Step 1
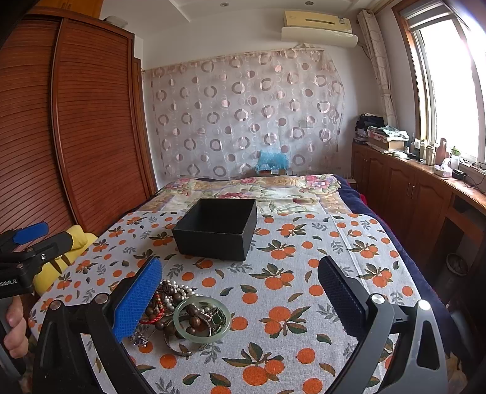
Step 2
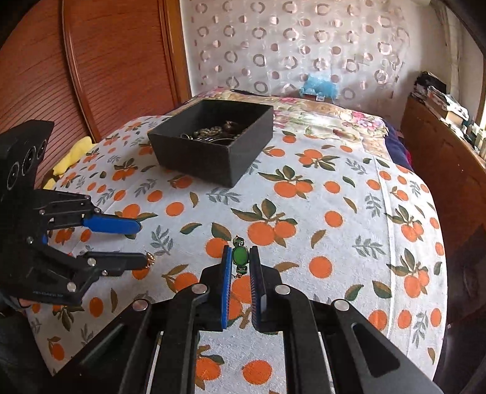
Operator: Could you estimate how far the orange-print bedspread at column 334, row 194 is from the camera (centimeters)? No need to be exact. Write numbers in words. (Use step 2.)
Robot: twenty centimetres
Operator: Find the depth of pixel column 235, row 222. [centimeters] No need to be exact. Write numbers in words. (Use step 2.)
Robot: nineteen centimetres
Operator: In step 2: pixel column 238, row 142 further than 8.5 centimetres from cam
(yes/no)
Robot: yes
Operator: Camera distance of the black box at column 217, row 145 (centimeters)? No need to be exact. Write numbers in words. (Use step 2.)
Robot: eighteen centimetres
